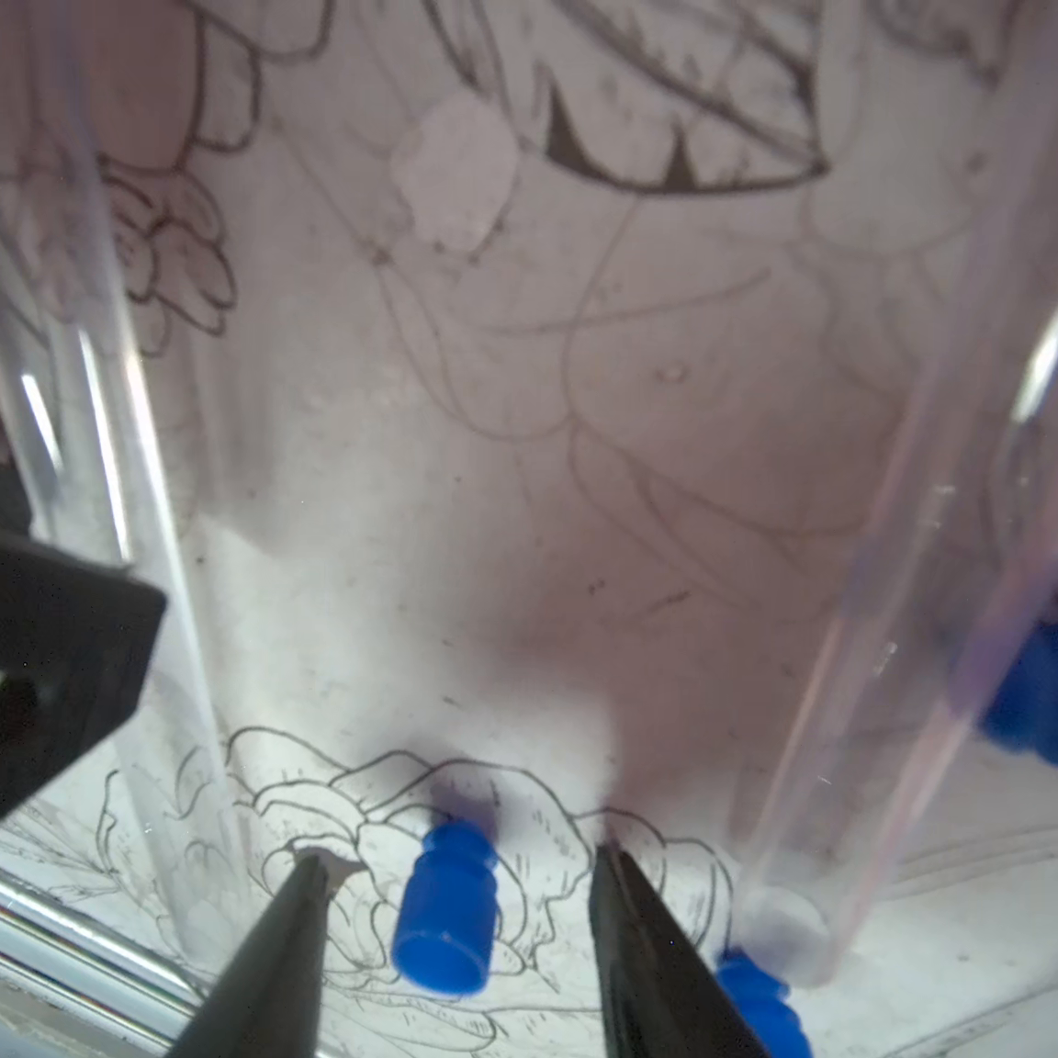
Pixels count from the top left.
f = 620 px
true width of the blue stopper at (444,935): 0.014 m.
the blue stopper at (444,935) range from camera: 0.088 m.
